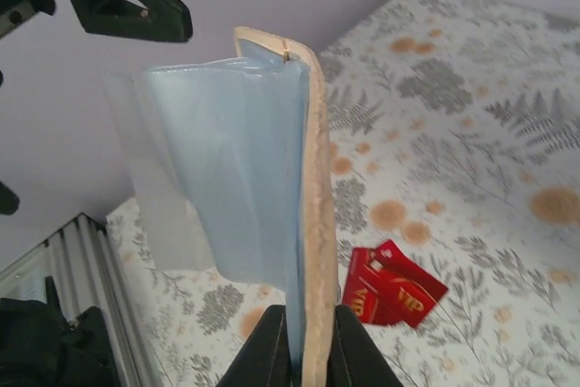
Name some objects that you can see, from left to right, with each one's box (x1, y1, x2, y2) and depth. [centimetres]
red packet: [342, 247, 402, 325], 41.6 cm
red packet: [358, 240, 448, 328], 41.3 cm

